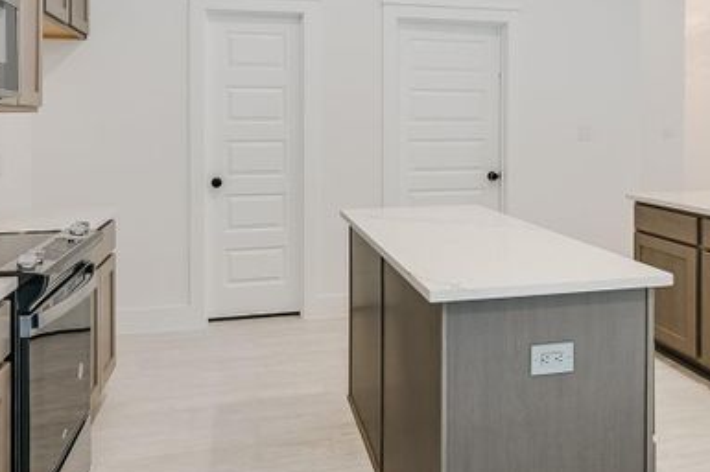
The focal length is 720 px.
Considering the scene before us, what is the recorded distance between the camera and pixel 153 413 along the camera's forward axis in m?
3.40

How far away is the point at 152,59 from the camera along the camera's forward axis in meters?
4.45

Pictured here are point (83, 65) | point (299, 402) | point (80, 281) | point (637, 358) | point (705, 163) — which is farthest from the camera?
point (705, 163)

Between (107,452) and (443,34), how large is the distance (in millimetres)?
3134

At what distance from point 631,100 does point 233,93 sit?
2.76 meters

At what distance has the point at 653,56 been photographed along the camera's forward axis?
575 cm

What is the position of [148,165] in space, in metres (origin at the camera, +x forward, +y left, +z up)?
(4.54, 1.19, 0.45)

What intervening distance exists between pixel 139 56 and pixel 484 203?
7.84 ft

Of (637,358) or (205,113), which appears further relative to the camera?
(205,113)

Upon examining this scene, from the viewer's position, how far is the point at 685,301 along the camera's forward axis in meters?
3.35

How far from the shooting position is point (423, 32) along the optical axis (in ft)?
15.5

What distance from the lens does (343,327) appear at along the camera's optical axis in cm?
459

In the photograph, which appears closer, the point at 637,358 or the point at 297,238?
the point at 637,358

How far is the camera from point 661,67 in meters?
5.76

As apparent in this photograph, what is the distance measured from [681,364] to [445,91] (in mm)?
2305

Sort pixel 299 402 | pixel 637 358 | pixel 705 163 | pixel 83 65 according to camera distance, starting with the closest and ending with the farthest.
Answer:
pixel 637 358, pixel 299 402, pixel 83 65, pixel 705 163

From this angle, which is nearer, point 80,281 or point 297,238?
point 80,281

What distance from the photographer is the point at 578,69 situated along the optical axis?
4.85 m

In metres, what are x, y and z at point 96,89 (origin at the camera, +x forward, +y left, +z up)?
(4.44, 1.47, 0.89)

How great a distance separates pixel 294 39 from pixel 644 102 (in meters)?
3.09

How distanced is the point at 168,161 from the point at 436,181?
168cm

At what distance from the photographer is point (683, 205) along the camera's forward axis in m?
3.25

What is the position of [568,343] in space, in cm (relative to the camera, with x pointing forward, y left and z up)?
(181, -55, -27)
